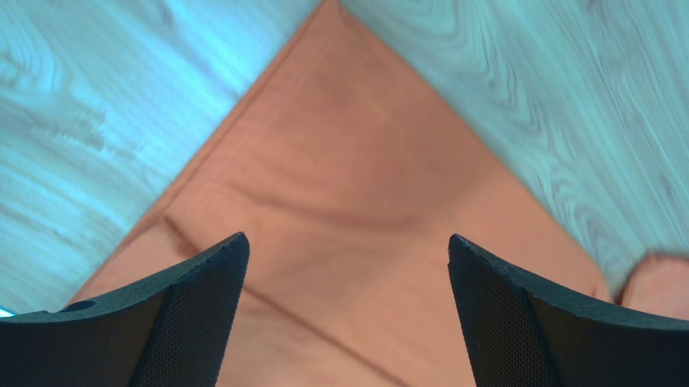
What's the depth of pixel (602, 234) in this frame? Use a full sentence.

Pixel (602, 234) sits 31.1 centimeters from the camera.

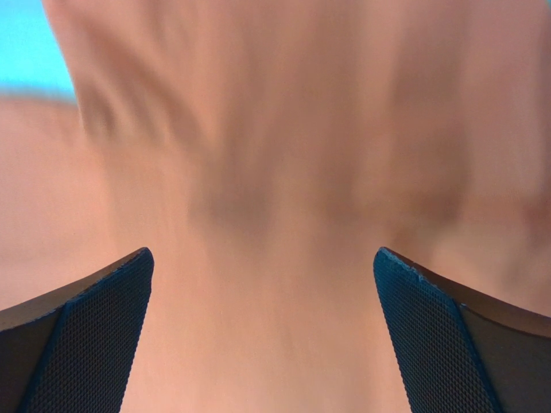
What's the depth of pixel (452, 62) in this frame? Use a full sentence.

Pixel (452, 62) sits 13.6 centimeters from the camera.

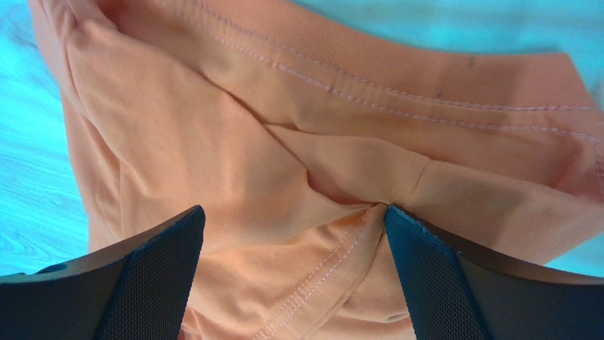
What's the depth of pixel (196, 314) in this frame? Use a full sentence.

Pixel (196, 314) sits 20.0 centimeters from the camera.

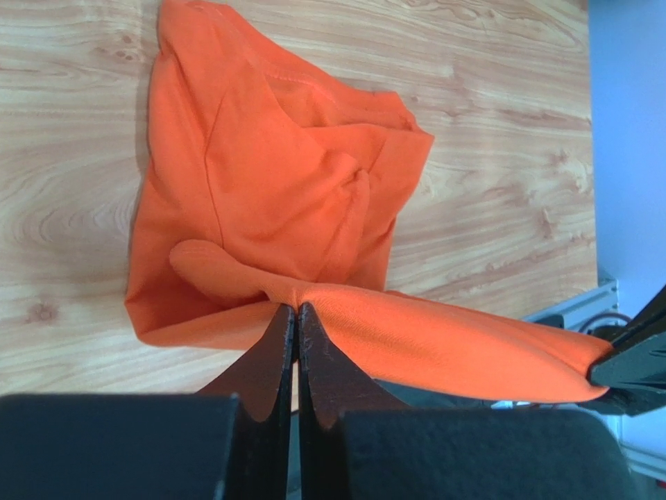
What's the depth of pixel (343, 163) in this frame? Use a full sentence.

Pixel (343, 163) sits 37.2 centimeters from the camera.

